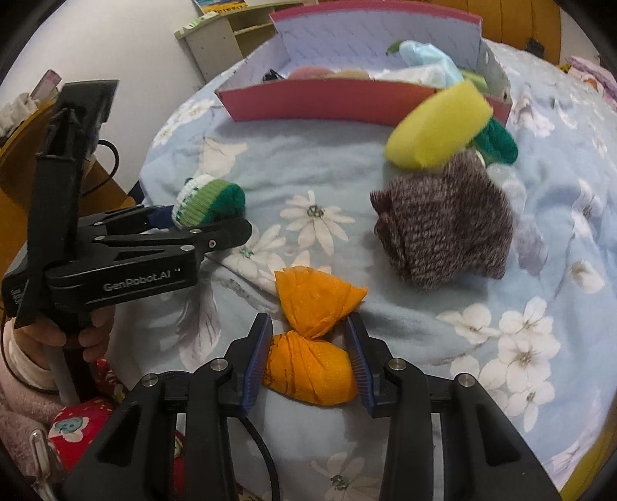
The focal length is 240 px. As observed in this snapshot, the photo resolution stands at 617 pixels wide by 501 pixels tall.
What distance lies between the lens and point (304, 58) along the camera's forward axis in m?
0.262

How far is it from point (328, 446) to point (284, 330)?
0.225 ft

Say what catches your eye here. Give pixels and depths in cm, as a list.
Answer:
- yellow foam sponge block (436,127): 8.8 cm
- brown-grey knitted roll (444,231): 9.6 cm

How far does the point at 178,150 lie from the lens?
0.789 ft

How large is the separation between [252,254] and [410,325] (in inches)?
4.09

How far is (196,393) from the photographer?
2.37 inches

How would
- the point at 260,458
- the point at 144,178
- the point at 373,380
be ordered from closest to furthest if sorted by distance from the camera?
1. the point at 373,380
2. the point at 260,458
3. the point at 144,178

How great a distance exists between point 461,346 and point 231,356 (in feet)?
0.341

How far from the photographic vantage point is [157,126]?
1.044 metres

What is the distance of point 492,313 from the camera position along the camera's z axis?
0.342 ft

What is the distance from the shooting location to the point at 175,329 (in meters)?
0.133

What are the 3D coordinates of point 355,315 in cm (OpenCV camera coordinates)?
(2.2, 2.7, 10.9)

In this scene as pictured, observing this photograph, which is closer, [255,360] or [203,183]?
[255,360]

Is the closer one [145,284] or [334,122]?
[145,284]

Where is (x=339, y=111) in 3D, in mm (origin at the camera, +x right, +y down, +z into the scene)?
(26, -128, 175)

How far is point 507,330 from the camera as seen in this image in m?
0.096

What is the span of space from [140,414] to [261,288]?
0.096m

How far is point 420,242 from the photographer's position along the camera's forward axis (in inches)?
4.00
